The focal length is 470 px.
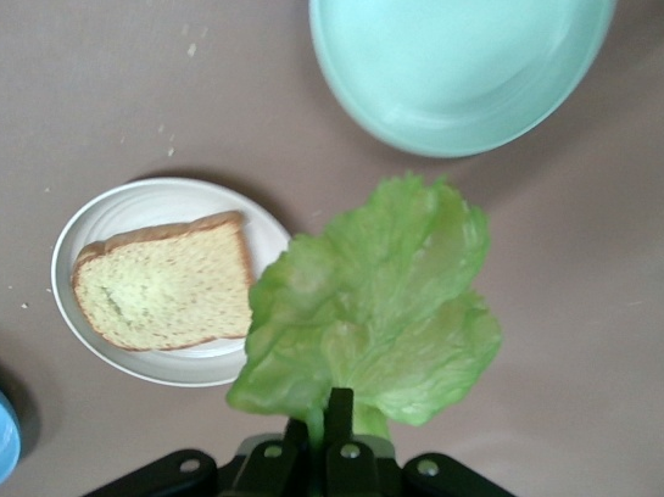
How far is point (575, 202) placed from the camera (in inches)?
15.69

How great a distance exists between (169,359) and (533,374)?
36.6cm

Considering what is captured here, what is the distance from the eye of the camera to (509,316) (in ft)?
1.484

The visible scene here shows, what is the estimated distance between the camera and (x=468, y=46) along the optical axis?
0.330 m

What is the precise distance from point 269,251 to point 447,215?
0.854 ft

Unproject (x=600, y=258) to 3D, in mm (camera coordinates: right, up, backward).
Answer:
(252, -10, -427)

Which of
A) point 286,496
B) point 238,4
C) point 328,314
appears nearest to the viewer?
point 286,496

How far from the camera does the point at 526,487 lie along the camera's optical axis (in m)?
0.578

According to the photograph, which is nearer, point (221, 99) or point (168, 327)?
point (221, 99)

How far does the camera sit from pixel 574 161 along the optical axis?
38.1 cm

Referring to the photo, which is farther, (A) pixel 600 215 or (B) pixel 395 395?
(A) pixel 600 215

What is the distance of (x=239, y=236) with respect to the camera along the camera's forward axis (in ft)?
1.231

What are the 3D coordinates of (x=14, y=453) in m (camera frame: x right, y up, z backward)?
(-0.305, -0.197, -0.468)

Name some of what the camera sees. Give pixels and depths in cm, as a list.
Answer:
- lettuce leaf (374, 311): 14.7 cm

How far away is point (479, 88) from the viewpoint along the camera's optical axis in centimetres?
34.3

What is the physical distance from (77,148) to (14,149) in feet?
0.148

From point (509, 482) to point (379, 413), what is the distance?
0.519 metres

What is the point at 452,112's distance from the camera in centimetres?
34.9
